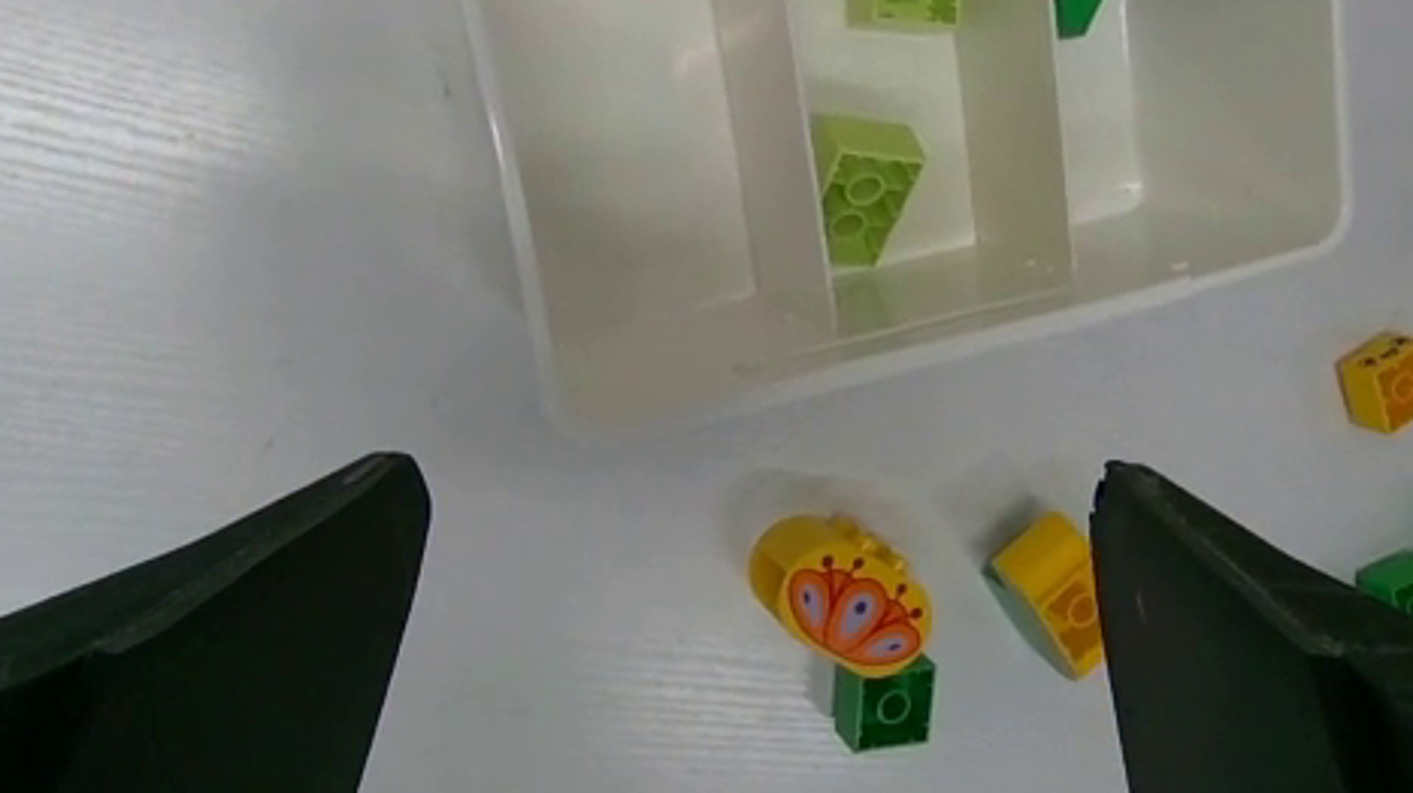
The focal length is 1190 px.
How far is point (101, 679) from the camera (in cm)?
8.4
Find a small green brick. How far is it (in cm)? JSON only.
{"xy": [885, 712], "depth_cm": 44.3}
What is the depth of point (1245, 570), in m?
0.10
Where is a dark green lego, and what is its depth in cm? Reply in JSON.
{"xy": [1408, 570], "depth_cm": 53.6}
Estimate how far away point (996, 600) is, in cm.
47.0
